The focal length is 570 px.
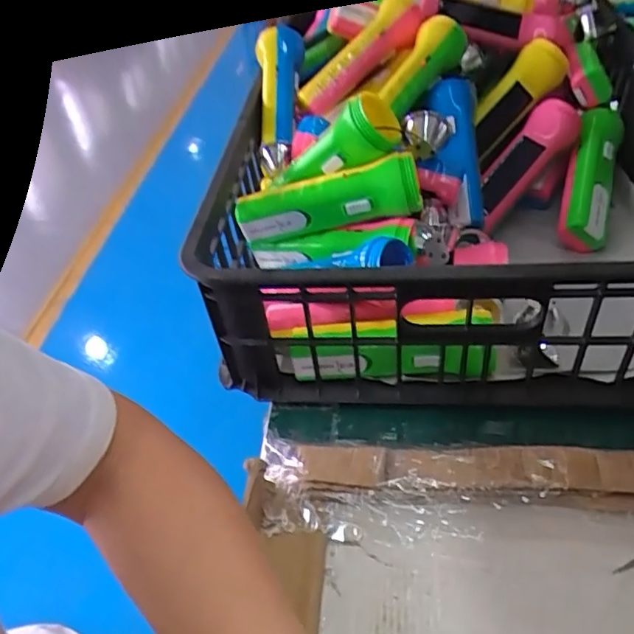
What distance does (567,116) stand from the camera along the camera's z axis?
56.3 centimetres

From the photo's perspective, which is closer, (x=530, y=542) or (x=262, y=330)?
(x=530, y=542)

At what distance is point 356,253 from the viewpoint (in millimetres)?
456

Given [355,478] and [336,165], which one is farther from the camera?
[336,165]

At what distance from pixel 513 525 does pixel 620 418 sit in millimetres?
121

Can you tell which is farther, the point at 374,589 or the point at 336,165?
the point at 336,165

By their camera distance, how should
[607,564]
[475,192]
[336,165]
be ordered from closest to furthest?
[607,564], [336,165], [475,192]

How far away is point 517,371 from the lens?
1.467 feet

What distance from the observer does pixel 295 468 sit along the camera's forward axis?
414 millimetres

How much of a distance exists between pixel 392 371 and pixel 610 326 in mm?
157

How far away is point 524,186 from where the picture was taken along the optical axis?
0.587 m

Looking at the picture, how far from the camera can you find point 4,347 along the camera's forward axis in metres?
0.268

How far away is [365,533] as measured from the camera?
380 millimetres

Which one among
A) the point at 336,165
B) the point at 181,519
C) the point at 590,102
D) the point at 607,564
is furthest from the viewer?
the point at 590,102

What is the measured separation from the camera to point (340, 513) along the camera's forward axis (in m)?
0.388

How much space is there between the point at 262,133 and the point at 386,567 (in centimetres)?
41.9

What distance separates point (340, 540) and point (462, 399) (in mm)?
141

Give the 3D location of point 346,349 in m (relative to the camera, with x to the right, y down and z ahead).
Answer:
(0.023, 0.024, 0.434)

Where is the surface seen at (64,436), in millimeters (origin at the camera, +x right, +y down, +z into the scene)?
(-121, 57, 276)

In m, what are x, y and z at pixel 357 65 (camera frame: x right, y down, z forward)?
(0.041, -0.258, 0.589)

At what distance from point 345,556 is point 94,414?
0.187 meters

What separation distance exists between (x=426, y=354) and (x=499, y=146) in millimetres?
343

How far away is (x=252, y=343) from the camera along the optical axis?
0.429m
